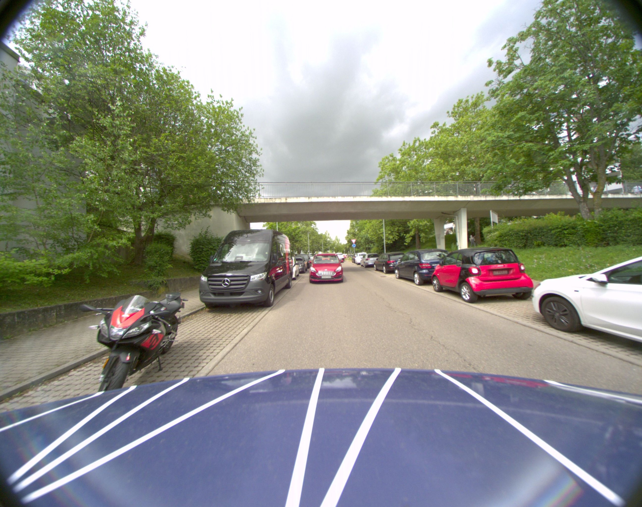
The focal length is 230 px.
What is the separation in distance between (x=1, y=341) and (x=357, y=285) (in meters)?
11.0

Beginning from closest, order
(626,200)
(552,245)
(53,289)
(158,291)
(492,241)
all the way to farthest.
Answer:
(53,289) < (158,291) < (552,245) < (492,241) < (626,200)

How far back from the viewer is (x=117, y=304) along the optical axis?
7.03 meters

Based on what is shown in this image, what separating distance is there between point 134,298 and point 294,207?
11.7m

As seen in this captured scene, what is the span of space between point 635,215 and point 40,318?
18445 millimetres

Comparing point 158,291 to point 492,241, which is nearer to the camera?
point 158,291

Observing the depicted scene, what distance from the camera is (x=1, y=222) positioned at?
19.3 ft

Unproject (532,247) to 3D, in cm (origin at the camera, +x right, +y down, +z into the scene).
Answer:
(1056, -40, 1129)

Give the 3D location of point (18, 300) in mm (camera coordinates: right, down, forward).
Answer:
(-7433, 1078, 5525)

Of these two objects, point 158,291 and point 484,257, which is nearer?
point 484,257

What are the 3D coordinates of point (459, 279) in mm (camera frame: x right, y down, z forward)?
(4102, 701, 6743)

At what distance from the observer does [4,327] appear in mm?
4385

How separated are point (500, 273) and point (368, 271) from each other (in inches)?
525

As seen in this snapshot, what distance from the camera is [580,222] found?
9.70 m

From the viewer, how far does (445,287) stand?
7.65m

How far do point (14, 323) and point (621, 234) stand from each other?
1744 centimetres

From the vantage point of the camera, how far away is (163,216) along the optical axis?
9.50 metres

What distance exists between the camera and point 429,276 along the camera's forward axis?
955 cm

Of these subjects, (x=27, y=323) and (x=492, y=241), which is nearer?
(x=27, y=323)

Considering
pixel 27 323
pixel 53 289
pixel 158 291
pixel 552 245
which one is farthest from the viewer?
pixel 552 245

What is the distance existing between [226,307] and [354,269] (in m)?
17.2

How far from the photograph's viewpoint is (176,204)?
8.85 metres

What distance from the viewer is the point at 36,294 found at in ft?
19.7
